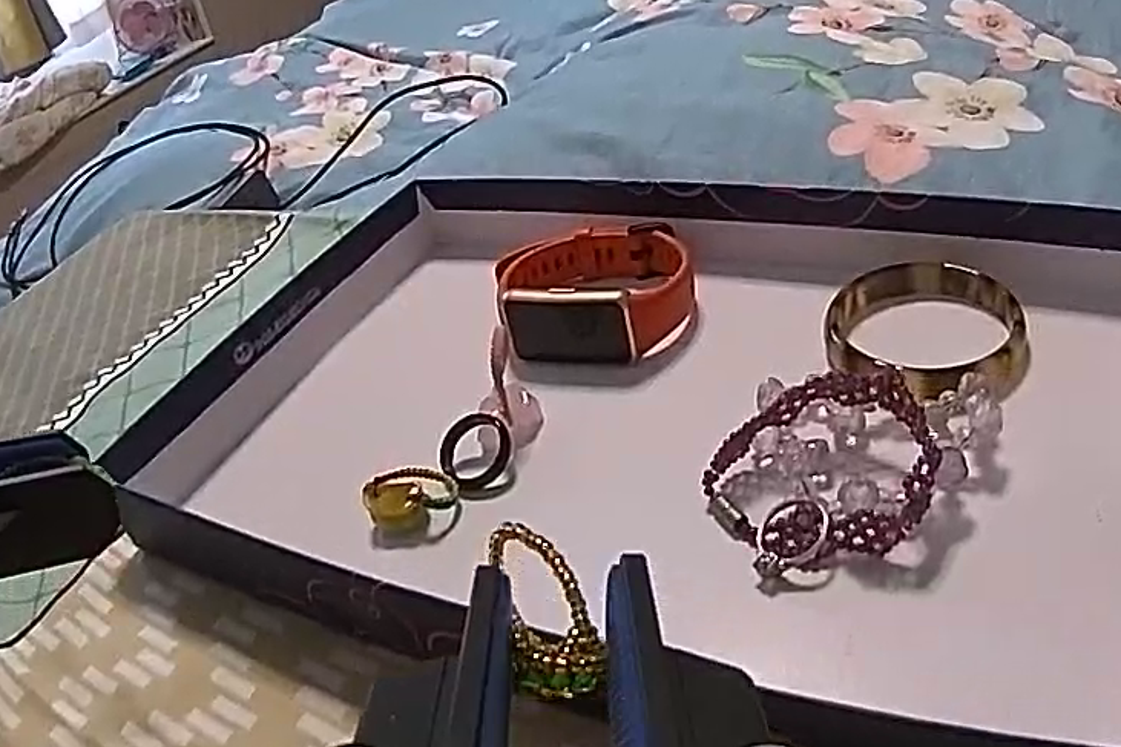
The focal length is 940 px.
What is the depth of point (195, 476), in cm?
29.2
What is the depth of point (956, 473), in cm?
21.6
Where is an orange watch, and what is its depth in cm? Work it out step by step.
Position in the image: (643, 301)
Edge pixels: (499, 302), (693, 289)
Size in the image = sqrt((693 - 499)^2 + (302 - 289)^2) = 194 px
Physical size: about 6.1 cm
Depth = focal length * physical size / size in the image = 940 * 6.1 / 194 = 29.6 cm
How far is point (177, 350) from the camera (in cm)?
37.7
